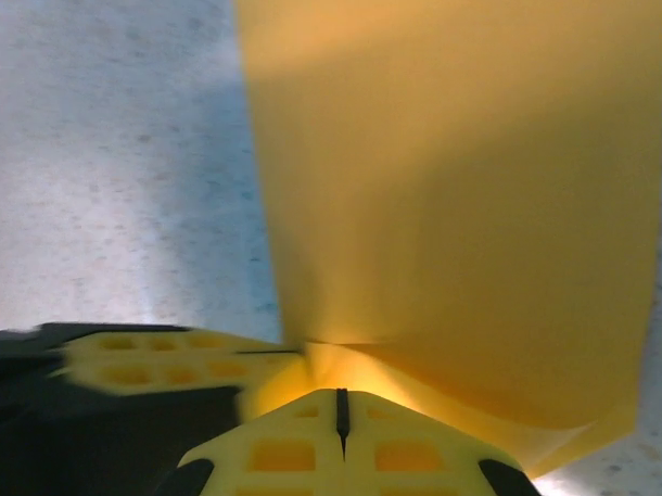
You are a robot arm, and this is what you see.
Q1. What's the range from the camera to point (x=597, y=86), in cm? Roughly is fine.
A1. approx. 7 centimeters

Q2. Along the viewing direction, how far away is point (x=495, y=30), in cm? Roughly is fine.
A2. approx. 8 centimeters

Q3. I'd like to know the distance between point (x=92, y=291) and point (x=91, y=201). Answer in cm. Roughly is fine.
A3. approx. 6 centimeters

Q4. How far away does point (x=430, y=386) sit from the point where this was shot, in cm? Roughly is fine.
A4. approx. 10 centimeters

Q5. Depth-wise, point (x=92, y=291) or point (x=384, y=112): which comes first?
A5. point (x=384, y=112)

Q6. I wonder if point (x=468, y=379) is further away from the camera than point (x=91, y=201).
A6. no

